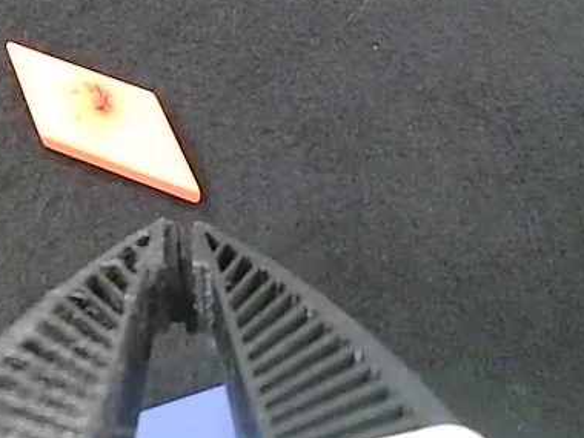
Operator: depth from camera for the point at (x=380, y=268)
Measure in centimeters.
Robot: The depth is 19.8 cm.
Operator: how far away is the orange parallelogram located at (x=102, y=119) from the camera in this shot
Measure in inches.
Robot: Roughly 7.7 in from the viewpoint.
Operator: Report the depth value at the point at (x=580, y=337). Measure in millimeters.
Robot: About 199 mm from the camera.
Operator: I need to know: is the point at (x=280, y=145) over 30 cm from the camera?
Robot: no
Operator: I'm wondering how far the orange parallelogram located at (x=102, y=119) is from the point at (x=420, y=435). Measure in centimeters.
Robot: The distance is about 13.9 cm.
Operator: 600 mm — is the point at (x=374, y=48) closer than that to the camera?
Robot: yes
